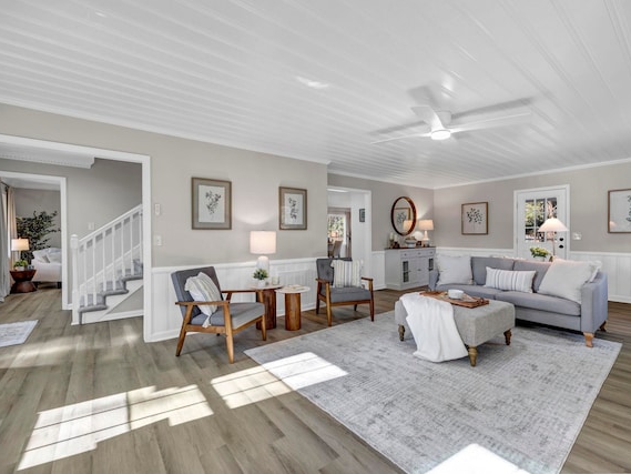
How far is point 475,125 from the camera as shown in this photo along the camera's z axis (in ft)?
9.13

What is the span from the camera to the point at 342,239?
34.1ft

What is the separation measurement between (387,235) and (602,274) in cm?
389

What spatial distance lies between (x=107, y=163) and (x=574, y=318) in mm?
7407

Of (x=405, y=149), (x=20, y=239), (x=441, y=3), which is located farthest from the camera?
(x=20, y=239)

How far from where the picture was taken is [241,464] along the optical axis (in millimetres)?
1751

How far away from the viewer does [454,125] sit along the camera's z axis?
3156 mm

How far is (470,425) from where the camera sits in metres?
2.01

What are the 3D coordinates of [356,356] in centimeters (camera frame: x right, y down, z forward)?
(43, 123, 319)

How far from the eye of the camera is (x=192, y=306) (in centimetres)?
328

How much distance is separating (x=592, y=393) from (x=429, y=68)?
9.23 feet

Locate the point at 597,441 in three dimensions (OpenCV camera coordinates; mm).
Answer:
(1714, 1239, 1835)

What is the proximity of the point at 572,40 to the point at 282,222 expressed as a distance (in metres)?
3.76

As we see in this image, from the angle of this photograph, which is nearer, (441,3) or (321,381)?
(441,3)

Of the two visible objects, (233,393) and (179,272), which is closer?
(233,393)

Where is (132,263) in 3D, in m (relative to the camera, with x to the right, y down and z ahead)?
(-3.01, 0.44, 5.26)

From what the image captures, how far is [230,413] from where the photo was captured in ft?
7.39

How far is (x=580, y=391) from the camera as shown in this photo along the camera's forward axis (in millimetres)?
2397

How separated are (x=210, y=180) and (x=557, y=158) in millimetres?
5530

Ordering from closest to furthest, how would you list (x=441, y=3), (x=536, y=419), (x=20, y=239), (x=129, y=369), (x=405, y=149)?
(x=441, y=3) < (x=536, y=419) < (x=129, y=369) < (x=405, y=149) < (x=20, y=239)

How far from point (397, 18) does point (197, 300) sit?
3.00 meters

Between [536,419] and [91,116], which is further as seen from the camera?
[91,116]

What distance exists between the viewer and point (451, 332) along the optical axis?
299cm
